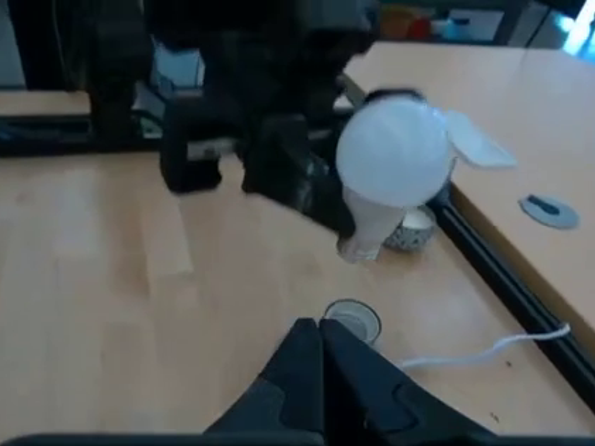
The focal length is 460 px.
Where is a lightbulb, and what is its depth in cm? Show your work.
Location: (395, 155)
Opposite edges: (341, 179), (448, 177)
Span in pixels = sqrt((448 - 341)^2 + (179 - 177)^2) = 107 px
Actual span: about 5.6 cm
Depth = focal length * actual span / span in pixels = 460 * 5.6 / 107 = 24.1 cm
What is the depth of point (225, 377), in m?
0.368
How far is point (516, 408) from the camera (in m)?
0.376
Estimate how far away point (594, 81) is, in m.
1.058
